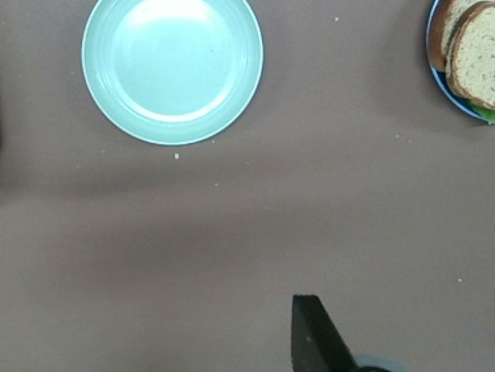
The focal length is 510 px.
Laterally, the blue plate near (172, 40) lies away from the gripper tips by 0.7 cm to the right.
The along-axis distance from the fingertips to the blue plate near (172, 40) works out to 42.3 cm.
